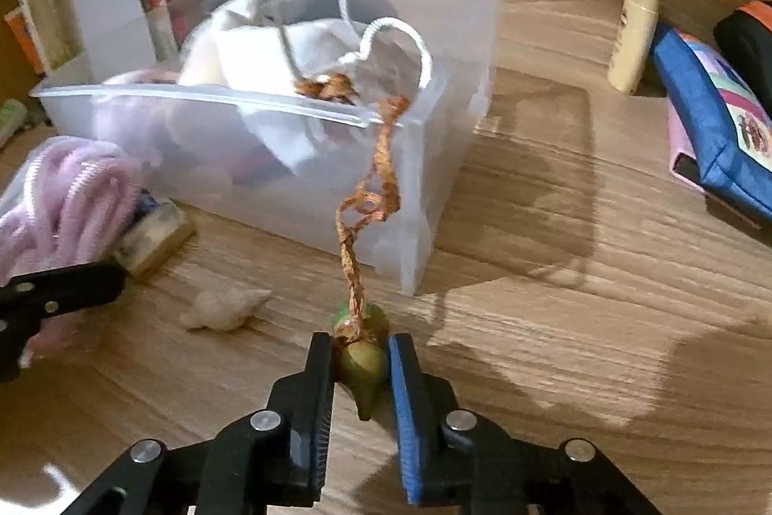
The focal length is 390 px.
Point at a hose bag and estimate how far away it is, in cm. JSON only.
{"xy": [55, 210], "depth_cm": 14.5}
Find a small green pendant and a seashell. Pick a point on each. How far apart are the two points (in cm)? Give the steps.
Small green pendant: pixel (361, 368), depth: about 10.5 cm
Seashell: pixel (225, 311), depth: about 13.6 cm
Gap in the image plane: about 5.1 cm
Depth gap = 13.6 - 10.5 = 3.1 cm
Distance = sqrt(gap in the image plane^2 + depth gap^2) = sqrt(5.1^2 + 3.1^2) = 6.0 cm
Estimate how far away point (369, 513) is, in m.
0.100
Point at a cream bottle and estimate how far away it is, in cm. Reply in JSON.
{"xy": [638, 34], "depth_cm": 19.8}
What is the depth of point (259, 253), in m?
0.168
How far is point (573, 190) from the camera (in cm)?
17.9
